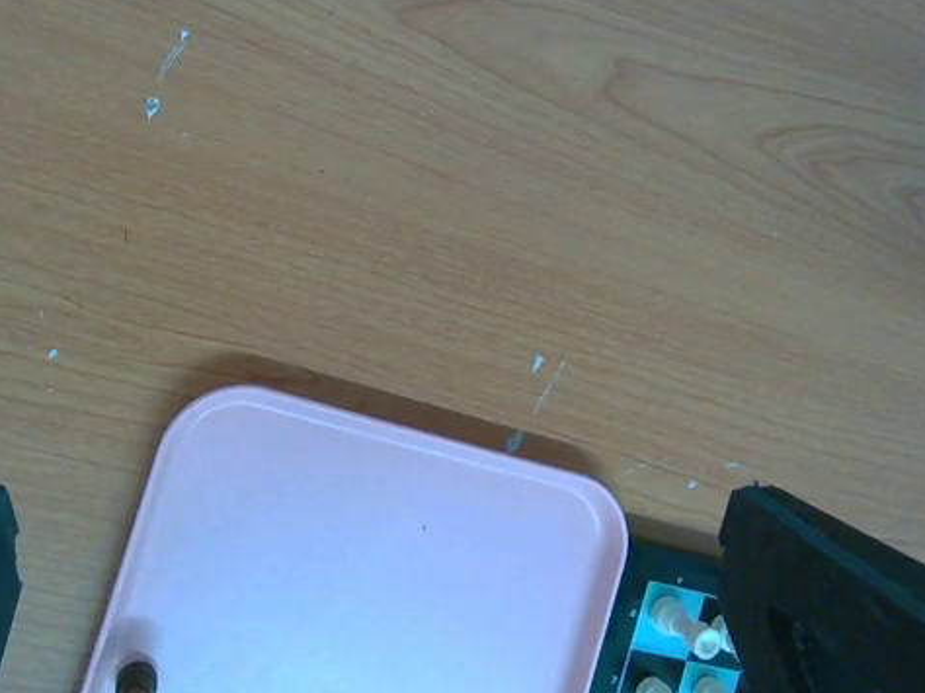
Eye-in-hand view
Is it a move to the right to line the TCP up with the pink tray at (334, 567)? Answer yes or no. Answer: No
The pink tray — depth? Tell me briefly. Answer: About 331 mm from the camera.
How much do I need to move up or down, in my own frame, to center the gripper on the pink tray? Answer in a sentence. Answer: It's 189 mm down.
